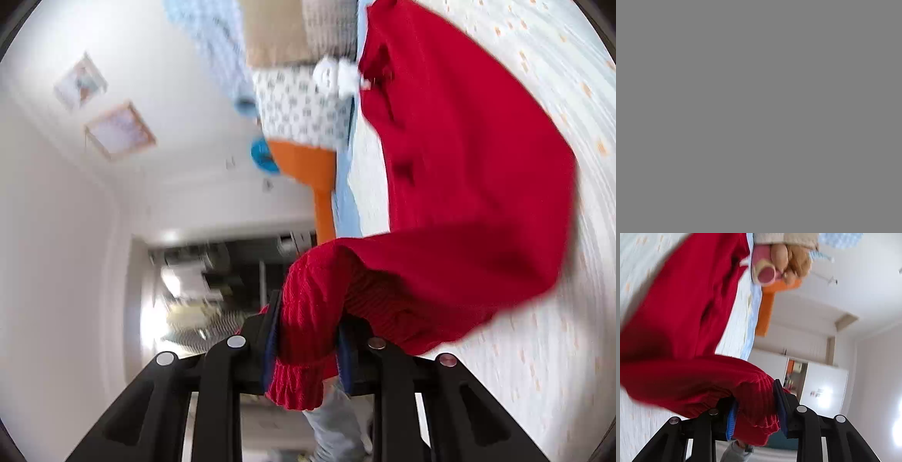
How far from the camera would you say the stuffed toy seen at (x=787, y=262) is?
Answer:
644 millimeters.
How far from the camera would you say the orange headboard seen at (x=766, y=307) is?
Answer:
1170 millimeters.
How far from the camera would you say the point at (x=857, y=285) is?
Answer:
1075 millimeters.
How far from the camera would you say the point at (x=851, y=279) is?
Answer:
1030 millimeters.
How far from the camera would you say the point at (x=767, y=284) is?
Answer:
801 millimeters.
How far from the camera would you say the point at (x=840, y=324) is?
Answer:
2118 millimeters.
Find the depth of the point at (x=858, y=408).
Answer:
1627 millimeters.
